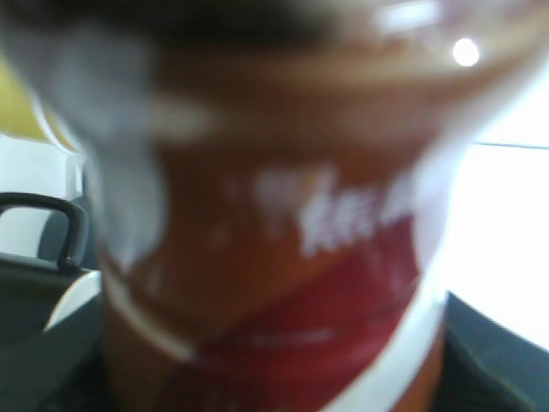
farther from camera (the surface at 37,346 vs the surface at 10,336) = the surface at 10,336
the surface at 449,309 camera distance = 9 cm
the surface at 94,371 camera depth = 7 cm
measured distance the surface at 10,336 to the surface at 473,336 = 15 cm
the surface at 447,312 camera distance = 8 cm
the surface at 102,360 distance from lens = 7 cm
